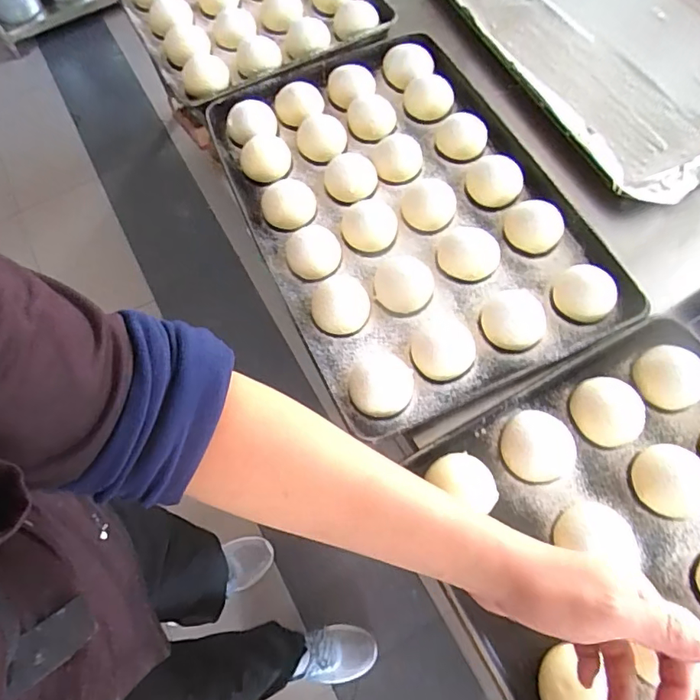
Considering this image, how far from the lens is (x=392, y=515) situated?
318 mm

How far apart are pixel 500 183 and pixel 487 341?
0.235 metres

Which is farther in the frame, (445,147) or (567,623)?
(445,147)

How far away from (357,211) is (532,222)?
0.763ft

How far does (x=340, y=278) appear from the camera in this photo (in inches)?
25.44

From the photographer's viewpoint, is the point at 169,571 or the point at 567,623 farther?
the point at 169,571

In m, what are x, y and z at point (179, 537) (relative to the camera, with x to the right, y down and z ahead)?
(-0.246, 0.271, 0.713)

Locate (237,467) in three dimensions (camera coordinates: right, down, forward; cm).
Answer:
(-7.2, 7.5, 31.4)

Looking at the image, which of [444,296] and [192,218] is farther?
[192,218]

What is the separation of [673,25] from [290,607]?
142.8 centimetres

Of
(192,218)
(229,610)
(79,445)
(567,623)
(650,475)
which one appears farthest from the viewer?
(192,218)

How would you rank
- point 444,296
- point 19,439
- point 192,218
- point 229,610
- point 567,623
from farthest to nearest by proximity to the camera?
point 192,218
point 229,610
point 444,296
point 567,623
point 19,439

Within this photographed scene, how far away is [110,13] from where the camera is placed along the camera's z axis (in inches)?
75.00

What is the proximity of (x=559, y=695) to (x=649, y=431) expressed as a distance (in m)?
0.292

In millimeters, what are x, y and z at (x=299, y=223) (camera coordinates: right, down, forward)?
(-71, -178, 694)

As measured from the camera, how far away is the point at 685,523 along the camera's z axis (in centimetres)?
51.9

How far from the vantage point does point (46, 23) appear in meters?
2.026

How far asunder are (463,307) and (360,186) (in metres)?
0.230

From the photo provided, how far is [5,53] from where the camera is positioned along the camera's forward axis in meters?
2.006

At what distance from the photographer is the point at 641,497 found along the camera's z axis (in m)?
0.519

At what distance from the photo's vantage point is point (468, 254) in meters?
0.628

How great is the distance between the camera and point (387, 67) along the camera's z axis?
80.4cm

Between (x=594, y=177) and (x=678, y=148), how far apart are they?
0.129m
